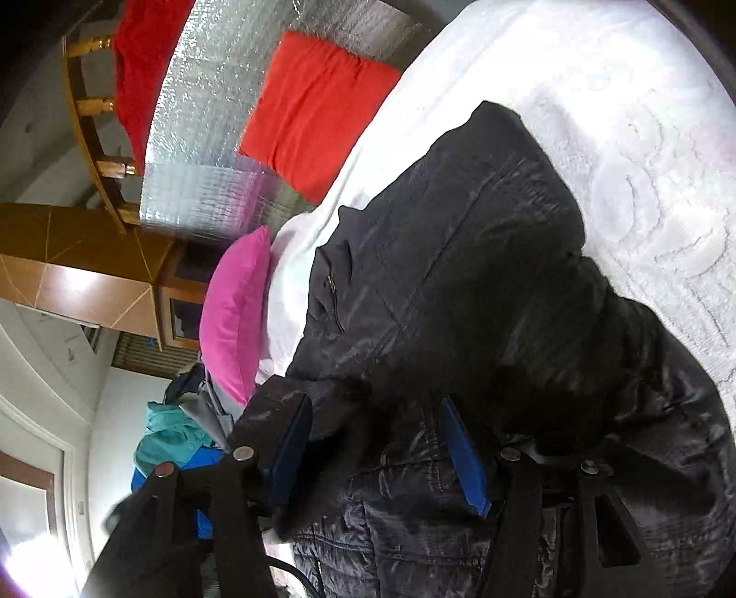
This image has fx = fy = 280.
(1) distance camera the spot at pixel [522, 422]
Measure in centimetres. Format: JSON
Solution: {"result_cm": 11.5}
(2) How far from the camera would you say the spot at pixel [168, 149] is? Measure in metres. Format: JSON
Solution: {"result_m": 0.582}
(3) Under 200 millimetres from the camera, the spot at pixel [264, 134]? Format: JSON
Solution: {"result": false}
